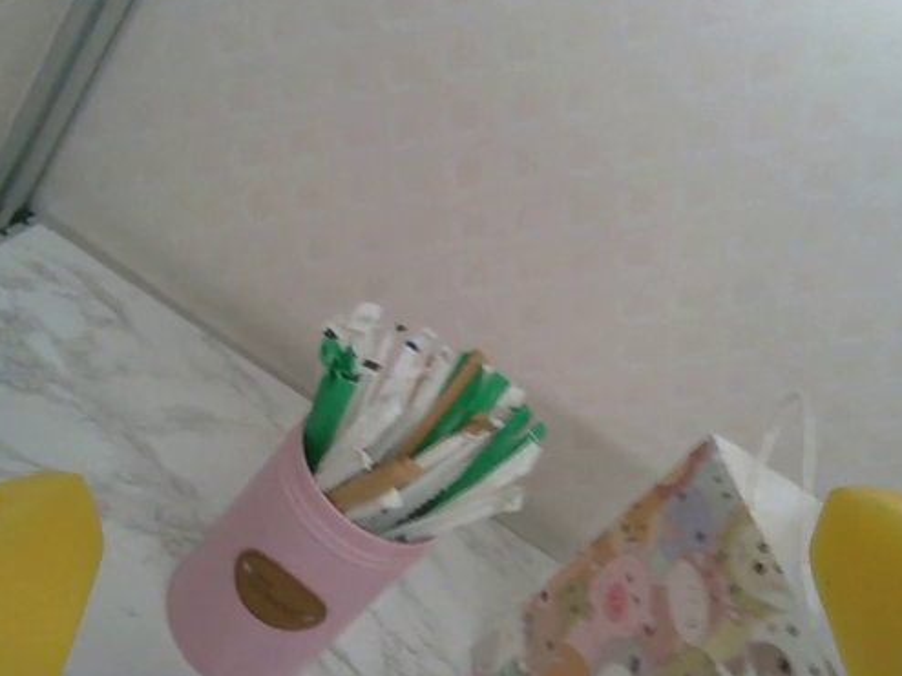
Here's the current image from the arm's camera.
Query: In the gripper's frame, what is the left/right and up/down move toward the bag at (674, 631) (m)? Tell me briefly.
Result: It's 0.124 metres right and 0.296 metres down.
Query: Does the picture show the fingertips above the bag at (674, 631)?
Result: Yes.
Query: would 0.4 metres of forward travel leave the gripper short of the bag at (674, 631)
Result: no
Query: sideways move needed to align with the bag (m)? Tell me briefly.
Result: About 0.124 metres right, I think.
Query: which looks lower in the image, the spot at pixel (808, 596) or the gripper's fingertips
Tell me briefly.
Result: In the image, the spot at pixel (808, 596) appears lower than the gripper's fingertips.
